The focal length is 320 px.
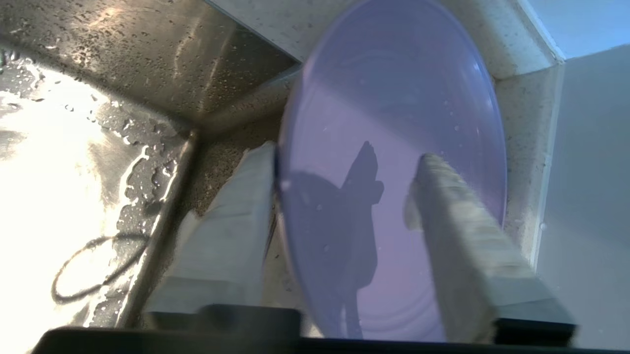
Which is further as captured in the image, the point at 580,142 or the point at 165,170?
the point at 165,170

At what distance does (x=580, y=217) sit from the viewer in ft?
0.73

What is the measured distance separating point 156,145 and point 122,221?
0.283ft

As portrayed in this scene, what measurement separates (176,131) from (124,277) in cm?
16.4

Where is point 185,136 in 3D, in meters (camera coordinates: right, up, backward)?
(-0.149, 0.047, -0.361)

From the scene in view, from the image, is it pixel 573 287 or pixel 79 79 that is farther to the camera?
pixel 79 79

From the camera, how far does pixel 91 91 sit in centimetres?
30.9

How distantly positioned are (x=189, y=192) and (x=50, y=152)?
5.03 inches

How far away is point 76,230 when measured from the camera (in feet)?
0.99

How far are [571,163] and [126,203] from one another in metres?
0.40

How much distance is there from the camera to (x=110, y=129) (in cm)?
31.9

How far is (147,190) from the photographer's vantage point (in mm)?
336

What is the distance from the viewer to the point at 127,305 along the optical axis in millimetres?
330

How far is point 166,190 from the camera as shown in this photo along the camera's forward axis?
34.6 centimetres

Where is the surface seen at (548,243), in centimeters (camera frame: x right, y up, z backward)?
(16.7, -4.8, -22.7)

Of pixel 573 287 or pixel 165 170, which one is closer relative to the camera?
pixel 573 287

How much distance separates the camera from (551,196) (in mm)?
233

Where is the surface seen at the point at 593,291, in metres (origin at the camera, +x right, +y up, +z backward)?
(0.185, -0.076, -0.211)

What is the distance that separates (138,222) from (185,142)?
10.0 cm

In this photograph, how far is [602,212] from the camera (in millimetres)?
220

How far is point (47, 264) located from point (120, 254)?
5.8 cm
